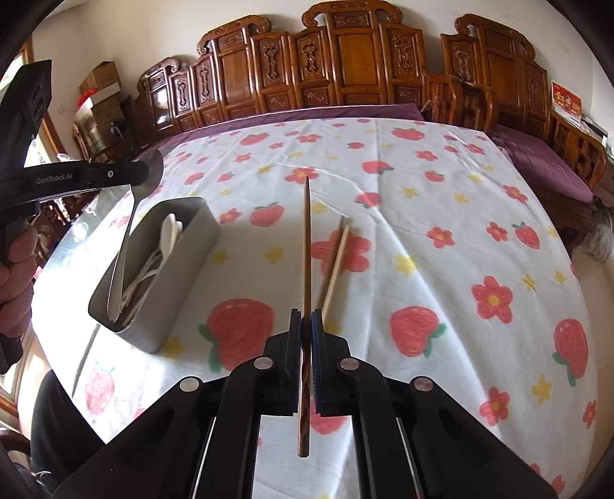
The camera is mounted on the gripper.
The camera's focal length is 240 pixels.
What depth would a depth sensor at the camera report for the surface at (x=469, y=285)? 20 centimetres
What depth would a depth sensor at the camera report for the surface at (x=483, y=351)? 16 centimetres
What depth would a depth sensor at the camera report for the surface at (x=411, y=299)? 21 centimetres
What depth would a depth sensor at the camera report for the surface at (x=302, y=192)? 35 centimetres
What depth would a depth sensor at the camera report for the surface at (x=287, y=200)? 34 centimetres
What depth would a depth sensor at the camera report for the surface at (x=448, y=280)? 21 centimetres
